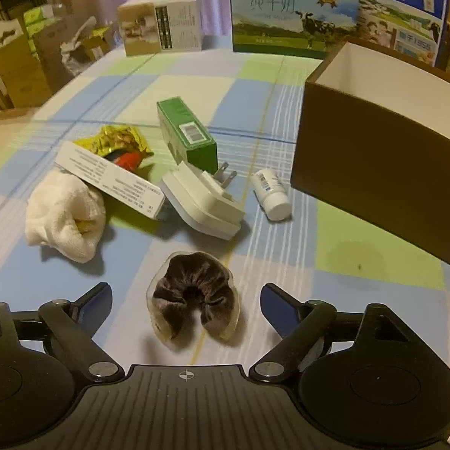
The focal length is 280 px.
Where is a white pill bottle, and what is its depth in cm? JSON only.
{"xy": [272, 194], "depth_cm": 24.5}
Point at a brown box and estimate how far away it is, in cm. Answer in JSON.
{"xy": [394, 144], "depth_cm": 17.3}
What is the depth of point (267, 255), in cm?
23.4
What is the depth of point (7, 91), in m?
1.104
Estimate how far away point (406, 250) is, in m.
0.214
